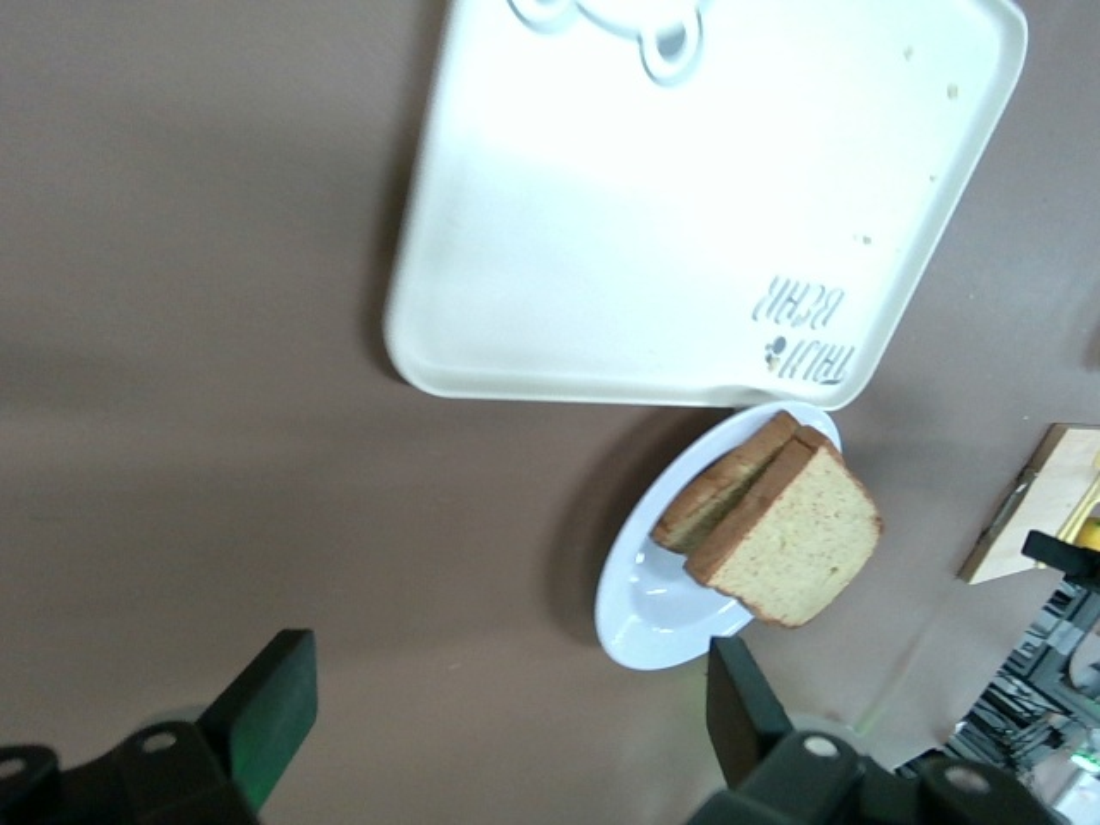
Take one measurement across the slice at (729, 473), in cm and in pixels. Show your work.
Actual size ≈ 11.2 cm
Edge pixels: (665, 546), (785, 411)
Size in pixels = sqrt((785 - 665)^2 + (546 - 411)^2) = 181 px
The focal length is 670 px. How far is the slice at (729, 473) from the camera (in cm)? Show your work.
Depth = focal length * actual size / size in pixels = 670 * 11.2 / 181 = 41.5 cm
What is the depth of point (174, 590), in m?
0.288
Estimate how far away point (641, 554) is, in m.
0.431
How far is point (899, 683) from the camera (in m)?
0.968
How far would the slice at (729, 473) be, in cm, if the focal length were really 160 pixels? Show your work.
Depth = focal length * actual size / size in pixels = 160 * 11.2 / 181 = 9.9 cm
